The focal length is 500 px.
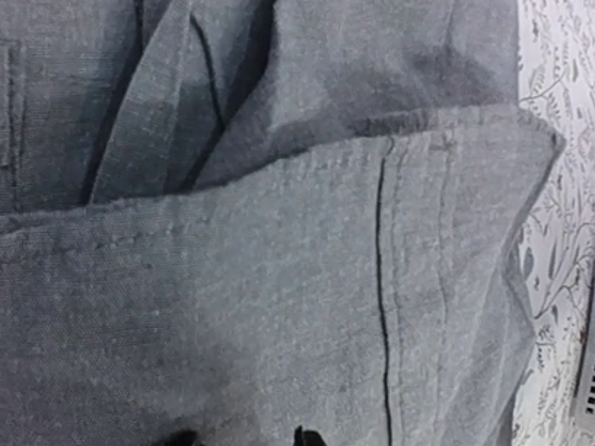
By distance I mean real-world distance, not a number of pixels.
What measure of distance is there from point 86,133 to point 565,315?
391mm

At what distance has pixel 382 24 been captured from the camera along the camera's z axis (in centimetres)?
14.5

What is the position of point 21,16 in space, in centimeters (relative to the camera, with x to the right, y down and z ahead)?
(-5.1, -3.8, 7.6)

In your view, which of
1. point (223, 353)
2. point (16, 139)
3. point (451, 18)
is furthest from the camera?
point (451, 18)

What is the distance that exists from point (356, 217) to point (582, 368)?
448 mm

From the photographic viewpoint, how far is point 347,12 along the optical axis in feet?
0.422

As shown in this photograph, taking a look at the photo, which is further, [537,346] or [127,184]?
[537,346]

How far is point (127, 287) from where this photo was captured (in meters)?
0.087

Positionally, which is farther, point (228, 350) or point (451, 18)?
point (451, 18)

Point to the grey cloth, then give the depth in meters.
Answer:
(225, 293), 0.102 meters

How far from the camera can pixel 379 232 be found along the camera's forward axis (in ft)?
0.430

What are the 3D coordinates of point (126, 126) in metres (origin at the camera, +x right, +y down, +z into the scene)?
(-0.033, -0.019, 0.091)

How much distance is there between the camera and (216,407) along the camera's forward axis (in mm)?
102

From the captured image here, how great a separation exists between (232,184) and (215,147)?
0.013m

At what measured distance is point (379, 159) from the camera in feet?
0.417

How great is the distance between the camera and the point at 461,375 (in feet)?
0.567

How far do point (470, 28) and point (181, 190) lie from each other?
0.154 m

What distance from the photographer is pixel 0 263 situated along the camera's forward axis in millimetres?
69
